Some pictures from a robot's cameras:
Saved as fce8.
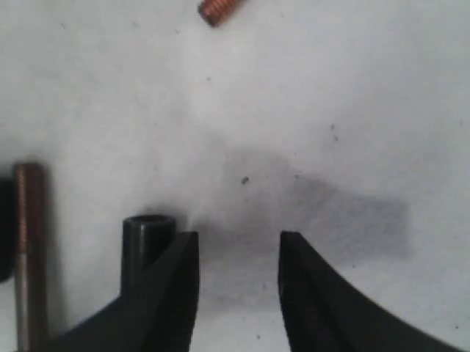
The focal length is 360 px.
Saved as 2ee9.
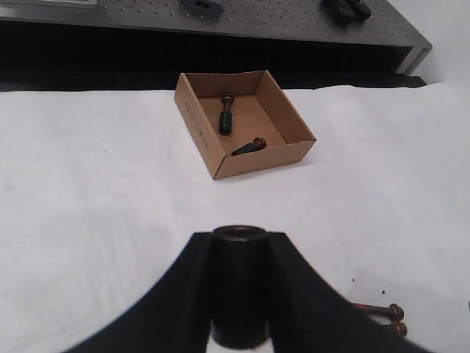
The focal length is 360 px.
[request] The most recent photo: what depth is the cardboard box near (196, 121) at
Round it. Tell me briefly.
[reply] That's 47 centimeters.
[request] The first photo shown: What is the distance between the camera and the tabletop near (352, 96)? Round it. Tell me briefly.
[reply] I'd estimate 12 centimeters.
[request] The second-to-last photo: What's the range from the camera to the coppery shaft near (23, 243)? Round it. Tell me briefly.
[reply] Close to 11 centimeters.
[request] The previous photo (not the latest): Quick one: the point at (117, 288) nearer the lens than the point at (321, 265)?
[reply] Nope
